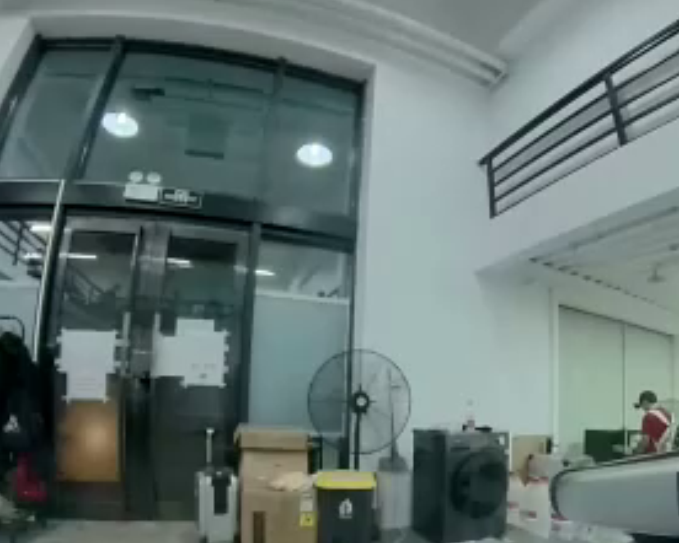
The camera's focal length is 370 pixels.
**Question:** Which is closest to the camera between pixel (178,92) and pixel (281,445)? Return JSON.
**Answer:** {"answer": "pixel (281,445)"}

**Question:** What's the distance to pixel (156,195) from the camera position? In feet, please. Roughly is fine. Return JSON.
**Answer:** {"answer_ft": 10}

**Question:** In this image, is pixel (537,141) over 19 feet away from the camera? Return JSON.
**Answer:** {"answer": false}

**Question:** From where this photo was taken, how far away is pixel (655,94)? In feet, please. Roughly is fine. Return JSON.
**Answer:** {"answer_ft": 7}

**Question:** Tell me how far into the scene pixel (50,271) sits, measured from the camera. In feet, please. Roughly is fine. Return JSON.
**Answer:** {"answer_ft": 9}

**Question:** distance from camera to pixel (677,256)? In feet, please. Roughly is fine. Return JSON.
**Answer:** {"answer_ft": 9}

**Question:** Give me the direct distance from pixel (50,271) to pixel (178,92). In feet, please. Roughly is fine. Return JSON.
**Answer:** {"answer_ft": 7}

